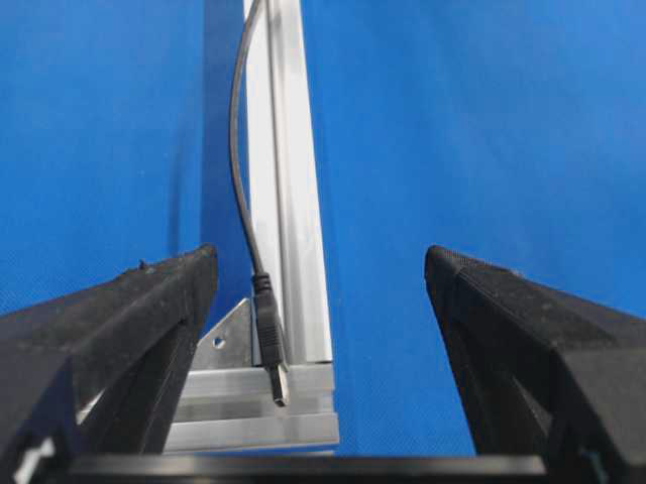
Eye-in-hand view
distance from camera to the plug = 21.3 centimeters
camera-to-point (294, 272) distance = 24.6 centimeters
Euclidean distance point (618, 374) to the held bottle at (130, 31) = no held bottle in this image
